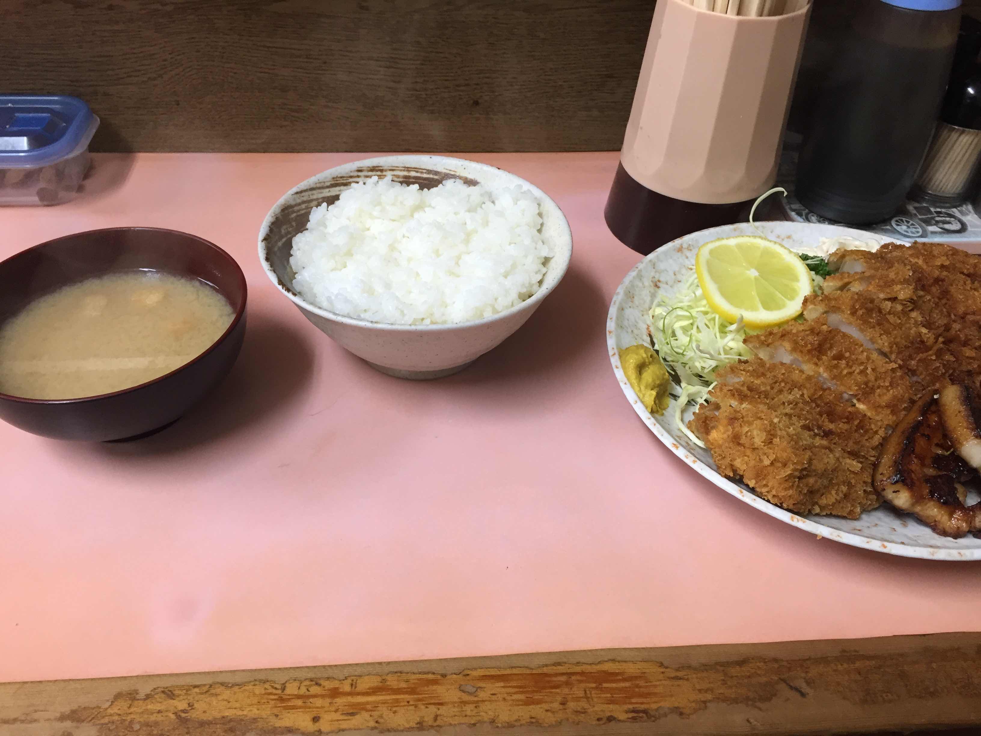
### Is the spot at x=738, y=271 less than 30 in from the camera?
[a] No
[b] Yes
b

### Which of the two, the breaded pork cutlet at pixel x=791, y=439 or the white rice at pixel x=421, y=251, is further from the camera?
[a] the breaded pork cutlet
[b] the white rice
b

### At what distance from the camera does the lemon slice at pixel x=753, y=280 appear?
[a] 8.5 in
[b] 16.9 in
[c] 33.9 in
b

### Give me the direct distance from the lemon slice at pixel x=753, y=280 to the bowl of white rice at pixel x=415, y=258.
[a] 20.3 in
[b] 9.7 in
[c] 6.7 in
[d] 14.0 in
c

